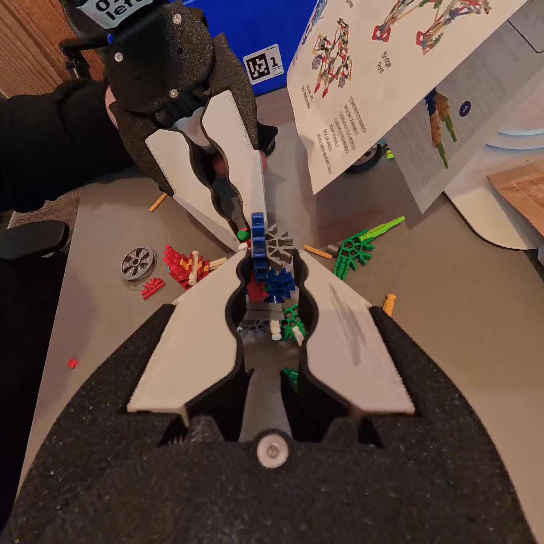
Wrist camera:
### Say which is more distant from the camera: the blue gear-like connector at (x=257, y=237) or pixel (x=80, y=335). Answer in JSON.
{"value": "pixel (x=80, y=335)"}

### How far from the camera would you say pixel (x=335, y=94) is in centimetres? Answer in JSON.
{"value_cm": 14.5}

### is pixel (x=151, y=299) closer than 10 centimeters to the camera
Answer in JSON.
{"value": false}

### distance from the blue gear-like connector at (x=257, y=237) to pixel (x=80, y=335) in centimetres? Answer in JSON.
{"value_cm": 21.5}

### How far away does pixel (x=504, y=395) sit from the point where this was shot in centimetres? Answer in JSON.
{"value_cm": 14.7}

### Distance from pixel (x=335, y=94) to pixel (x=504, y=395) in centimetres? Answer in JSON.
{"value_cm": 19.1}

